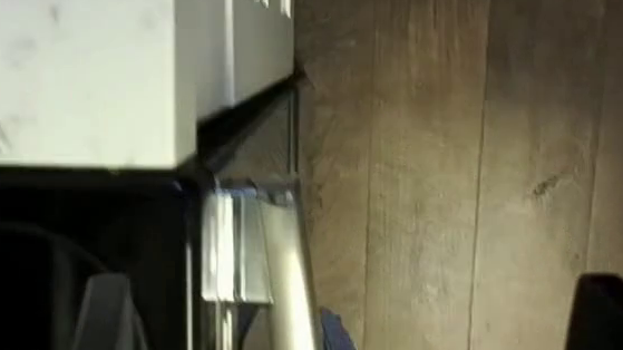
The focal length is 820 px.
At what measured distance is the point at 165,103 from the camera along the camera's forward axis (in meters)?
0.28

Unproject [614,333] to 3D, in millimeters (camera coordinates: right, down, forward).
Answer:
(53, 29, 152)

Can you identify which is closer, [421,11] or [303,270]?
[303,270]

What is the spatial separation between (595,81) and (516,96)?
103 mm

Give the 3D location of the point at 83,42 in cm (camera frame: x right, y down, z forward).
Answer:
(-7.9, -4.6, 27.9)

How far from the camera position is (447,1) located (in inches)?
46.21

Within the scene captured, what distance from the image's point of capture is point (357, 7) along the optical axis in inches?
46.37

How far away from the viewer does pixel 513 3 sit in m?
1.17

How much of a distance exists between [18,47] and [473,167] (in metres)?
0.99

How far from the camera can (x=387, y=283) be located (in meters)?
1.25

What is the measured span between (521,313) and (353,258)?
25.7cm

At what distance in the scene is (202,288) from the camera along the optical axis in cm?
30.6

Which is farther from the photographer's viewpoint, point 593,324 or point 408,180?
point 408,180

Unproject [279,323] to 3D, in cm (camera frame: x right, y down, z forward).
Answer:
(-1.5, 6.8, 37.3)

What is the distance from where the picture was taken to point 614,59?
1.18 meters

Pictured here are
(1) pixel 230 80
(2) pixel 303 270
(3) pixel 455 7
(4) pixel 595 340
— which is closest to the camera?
(4) pixel 595 340

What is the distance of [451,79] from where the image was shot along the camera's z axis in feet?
3.91

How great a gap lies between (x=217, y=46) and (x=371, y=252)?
0.83 metres

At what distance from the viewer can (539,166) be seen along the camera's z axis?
1.21 metres

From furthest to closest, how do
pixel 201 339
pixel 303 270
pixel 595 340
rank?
pixel 303 270
pixel 201 339
pixel 595 340

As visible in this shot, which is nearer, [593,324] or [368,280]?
[593,324]

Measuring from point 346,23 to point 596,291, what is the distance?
105.0 centimetres

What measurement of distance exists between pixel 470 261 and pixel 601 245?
0.586 ft
